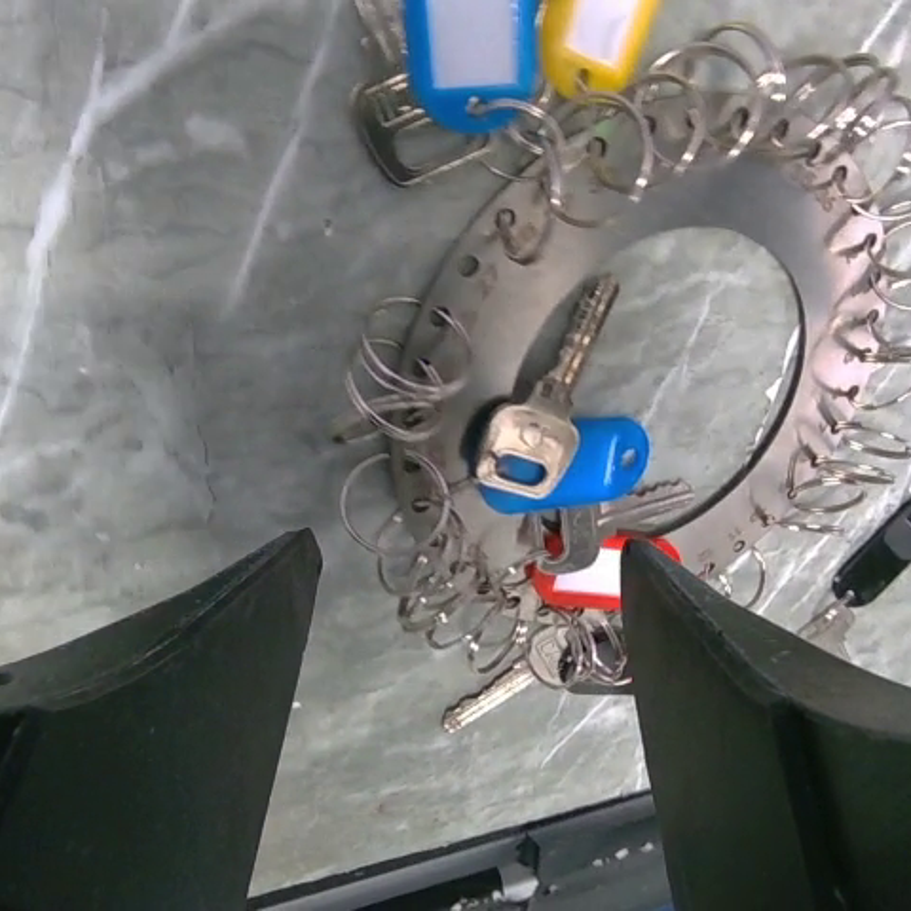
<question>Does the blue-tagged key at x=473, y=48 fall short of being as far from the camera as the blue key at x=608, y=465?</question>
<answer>yes</answer>
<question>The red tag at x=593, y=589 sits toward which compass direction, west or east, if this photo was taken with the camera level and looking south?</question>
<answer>west</answer>
